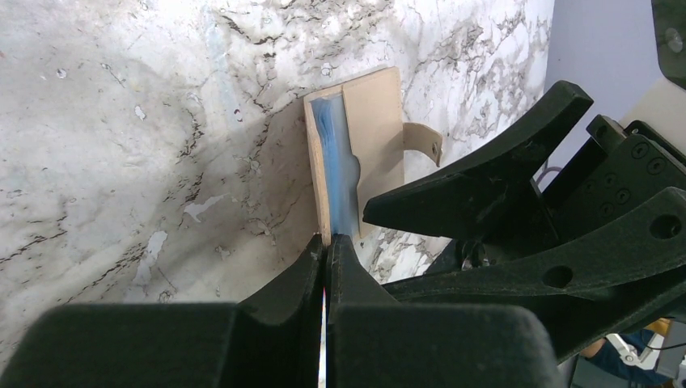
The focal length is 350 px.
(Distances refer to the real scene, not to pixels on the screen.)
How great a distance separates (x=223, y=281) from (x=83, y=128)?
0.087 metres

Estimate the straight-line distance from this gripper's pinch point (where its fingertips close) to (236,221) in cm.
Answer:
4.8

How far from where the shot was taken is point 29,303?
0.362ft

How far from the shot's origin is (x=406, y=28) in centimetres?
24.0

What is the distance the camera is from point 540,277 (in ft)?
0.402

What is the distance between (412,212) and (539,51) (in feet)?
1.544

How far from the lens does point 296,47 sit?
0.561 feet

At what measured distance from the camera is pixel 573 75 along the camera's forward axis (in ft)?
1.939

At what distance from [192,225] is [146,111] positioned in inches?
1.94

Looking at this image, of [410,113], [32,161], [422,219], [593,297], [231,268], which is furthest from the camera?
[410,113]

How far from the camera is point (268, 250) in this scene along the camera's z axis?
0.604 feet

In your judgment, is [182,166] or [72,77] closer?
[72,77]

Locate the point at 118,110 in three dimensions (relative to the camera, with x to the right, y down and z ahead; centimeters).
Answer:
(-7.7, -3.0, 11.8)

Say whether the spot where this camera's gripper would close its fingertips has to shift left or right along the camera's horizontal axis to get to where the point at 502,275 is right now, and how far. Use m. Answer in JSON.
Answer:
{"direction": "right", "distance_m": 0.066}

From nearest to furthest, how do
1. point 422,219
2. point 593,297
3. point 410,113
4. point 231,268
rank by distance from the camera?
point 593,297
point 231,268
point 422,219
point 410,113

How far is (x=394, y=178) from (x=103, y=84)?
18.1 cm

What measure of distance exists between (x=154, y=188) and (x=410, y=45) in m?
0.196

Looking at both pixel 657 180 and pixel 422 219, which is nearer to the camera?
pixel 657 180

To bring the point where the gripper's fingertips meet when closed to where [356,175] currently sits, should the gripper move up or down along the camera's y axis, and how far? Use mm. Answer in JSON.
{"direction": "up", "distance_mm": 33}

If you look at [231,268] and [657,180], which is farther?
[231,268]

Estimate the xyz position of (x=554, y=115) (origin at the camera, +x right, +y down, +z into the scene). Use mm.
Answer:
(96, -38, 161)

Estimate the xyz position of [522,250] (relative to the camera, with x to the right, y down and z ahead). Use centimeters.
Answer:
(9.1, 2.7, 18.0)

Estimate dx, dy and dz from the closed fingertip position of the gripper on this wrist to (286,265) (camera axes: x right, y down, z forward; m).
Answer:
(-0.026, 0.019, 0.048)

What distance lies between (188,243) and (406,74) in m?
0.186

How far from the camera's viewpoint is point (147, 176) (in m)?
0.130

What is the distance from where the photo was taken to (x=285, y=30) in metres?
0.164

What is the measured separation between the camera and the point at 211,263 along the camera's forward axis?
15.9 cm
